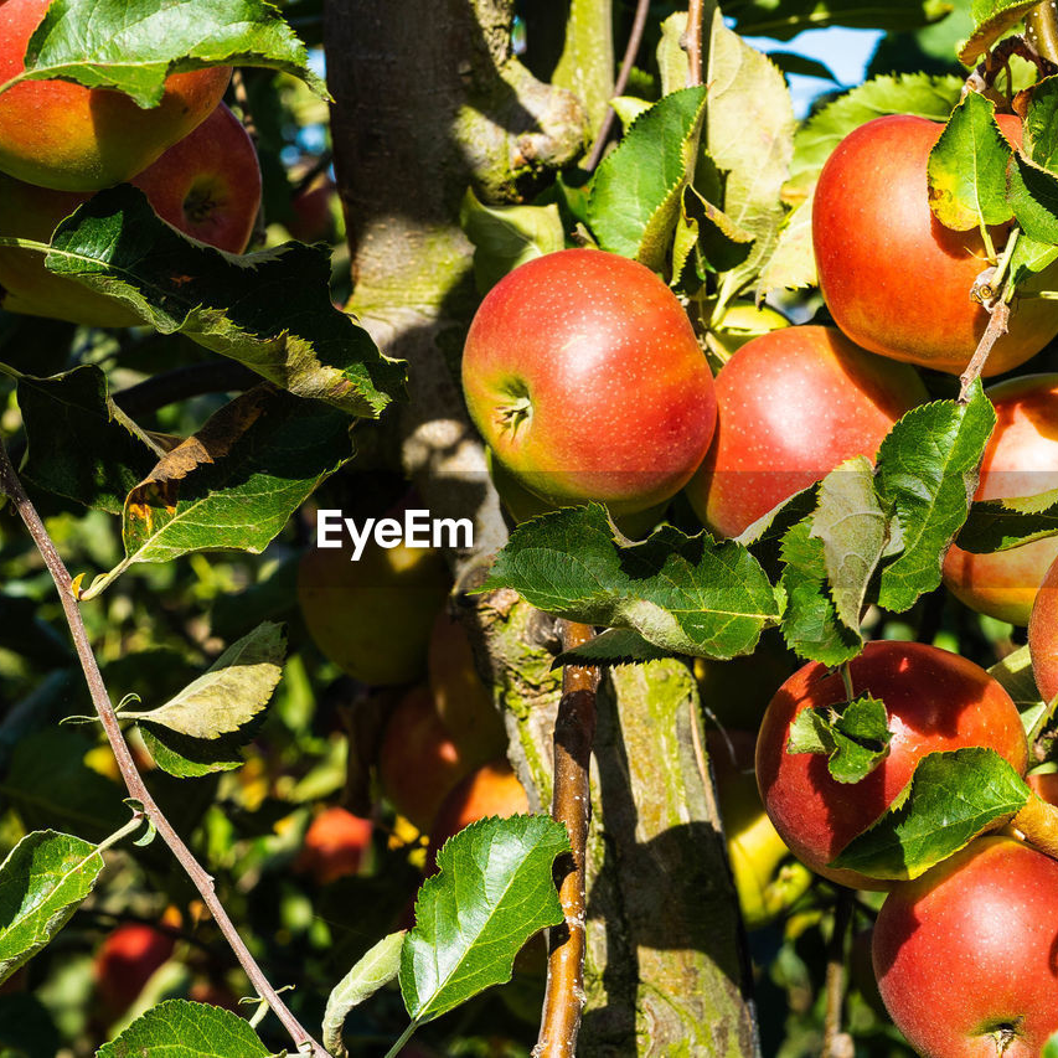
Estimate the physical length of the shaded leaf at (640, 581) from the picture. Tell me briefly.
7.5 centimeters.
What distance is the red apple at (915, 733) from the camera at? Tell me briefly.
Somewhere near 54.5 centimeters.
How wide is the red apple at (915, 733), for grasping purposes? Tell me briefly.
About 7.3 centimeters across.
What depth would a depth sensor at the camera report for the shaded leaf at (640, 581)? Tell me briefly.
52.7 centimeters, roughly.
